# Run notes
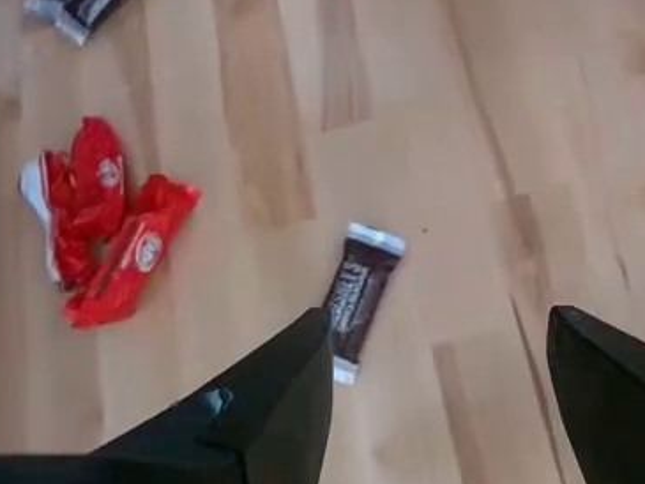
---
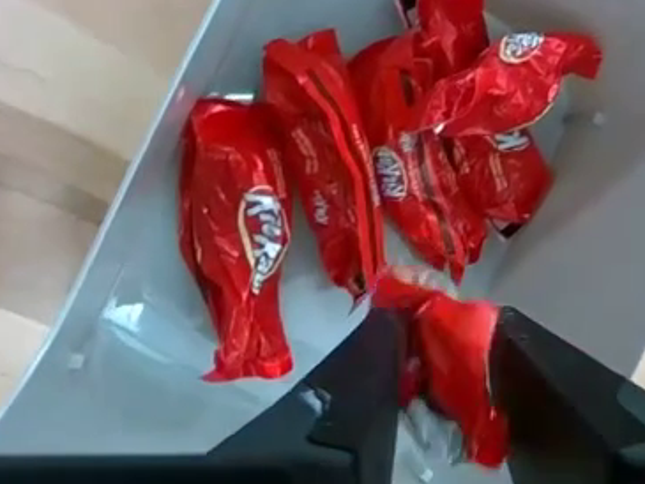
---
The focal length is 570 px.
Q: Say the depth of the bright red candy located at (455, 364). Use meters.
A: 0.096 meters
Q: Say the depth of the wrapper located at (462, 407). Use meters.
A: 0.094 meters
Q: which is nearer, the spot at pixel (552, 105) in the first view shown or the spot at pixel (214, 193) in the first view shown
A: the spot at pixel (552, 105) in the first view shown
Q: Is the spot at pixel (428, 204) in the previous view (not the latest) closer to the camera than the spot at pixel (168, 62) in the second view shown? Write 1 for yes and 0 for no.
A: 0
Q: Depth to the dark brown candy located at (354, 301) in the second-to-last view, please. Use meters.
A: 0.284 meters
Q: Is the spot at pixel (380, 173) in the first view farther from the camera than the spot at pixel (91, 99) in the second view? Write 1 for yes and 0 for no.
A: 1
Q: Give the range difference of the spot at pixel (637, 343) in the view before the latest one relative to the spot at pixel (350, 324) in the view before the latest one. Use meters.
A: -0.199 meters
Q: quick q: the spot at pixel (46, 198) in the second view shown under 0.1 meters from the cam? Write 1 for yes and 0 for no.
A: 0
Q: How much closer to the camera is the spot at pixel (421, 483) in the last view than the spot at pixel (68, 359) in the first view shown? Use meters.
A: 0.134 meters
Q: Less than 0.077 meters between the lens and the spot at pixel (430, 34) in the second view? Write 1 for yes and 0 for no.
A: 0
